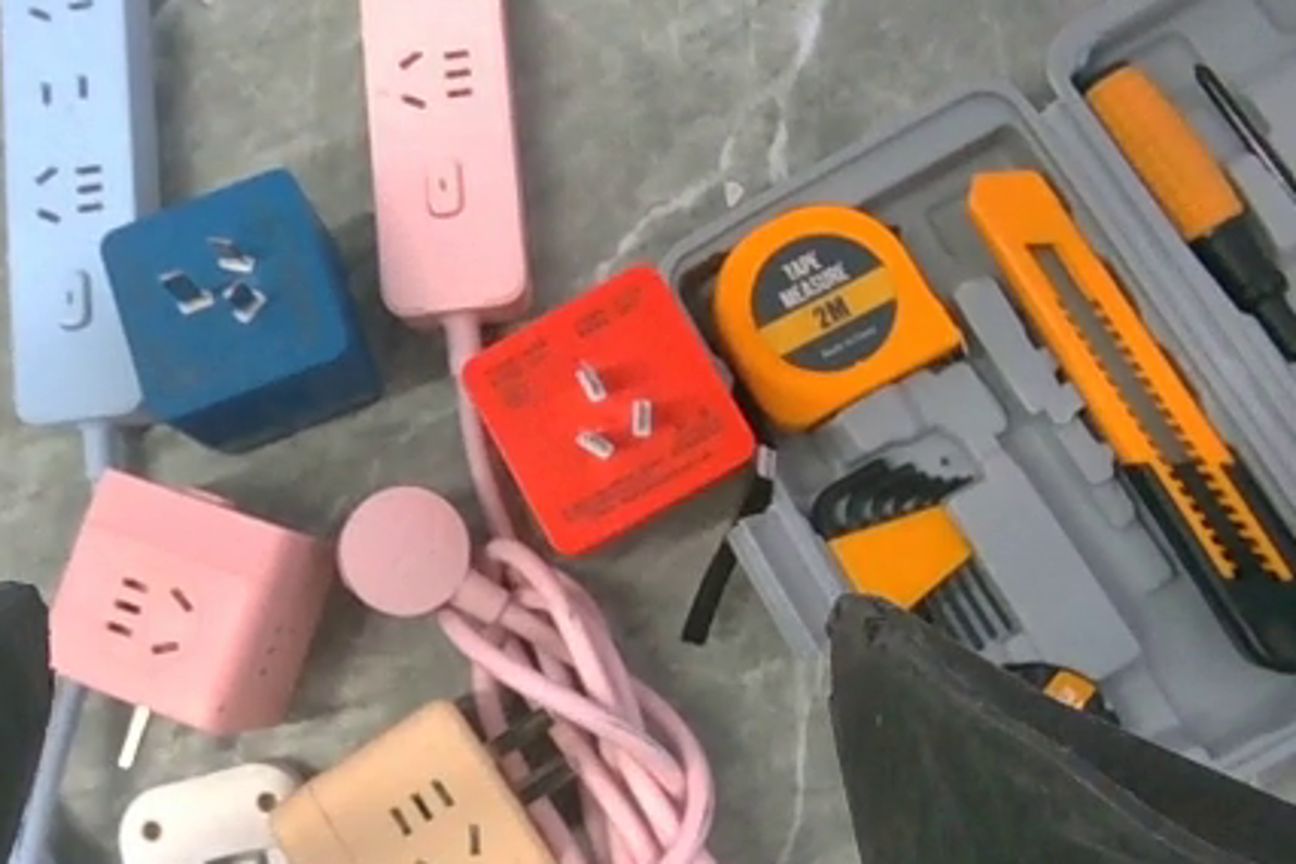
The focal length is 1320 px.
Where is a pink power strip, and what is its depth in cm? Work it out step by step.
Pixel: (445, 174)
Endpoints: (363, 28), (502, 16)
Apparent size = sqrt((502 - 363)^2 + (28 - 16)^2) = 140 px
Real size: about 4.4 cm
Depth = focal length * real size / apparent size = 1320 * 4.4 / 140 = 41.5 cm
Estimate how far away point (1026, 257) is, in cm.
37.1
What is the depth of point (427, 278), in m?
0.40
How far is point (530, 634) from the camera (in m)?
0.37
